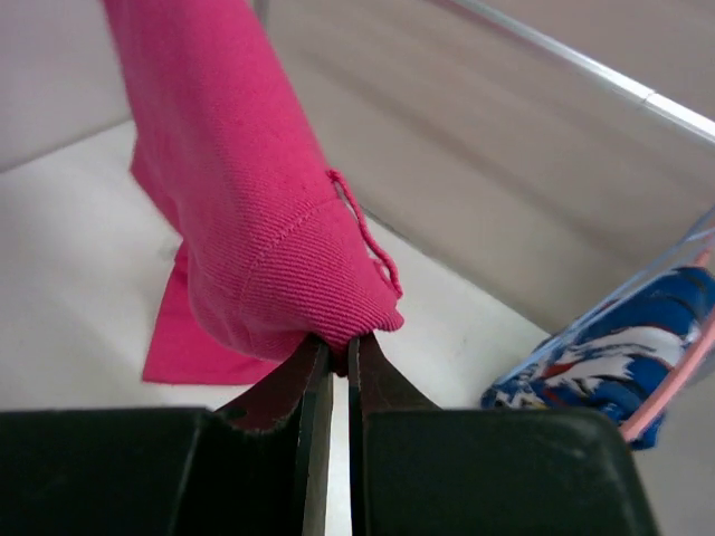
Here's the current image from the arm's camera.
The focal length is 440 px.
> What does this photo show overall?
A dark two-fingered gripper is pinching a piece of bright pink ribbed fabric above a pale surface. To the right is a rack or basket with pink and light blue bars, with a blue, white and red patterned cloth in it. A plain light-coloured panel with a metallic strip runs along the back.
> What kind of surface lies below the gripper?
A plain white or pale surface
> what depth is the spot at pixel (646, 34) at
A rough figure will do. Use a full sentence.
Seen from the camera, the spot at pixel (646, 34) lies at a depth of 498 mm.
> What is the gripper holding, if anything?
Bright pink ribbed fabric
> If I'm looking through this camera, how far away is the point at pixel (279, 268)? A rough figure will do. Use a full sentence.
Measured from the camera, the point at pixel (279, 268) is 131 mm away.
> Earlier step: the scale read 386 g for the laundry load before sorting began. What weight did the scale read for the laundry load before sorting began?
386 g
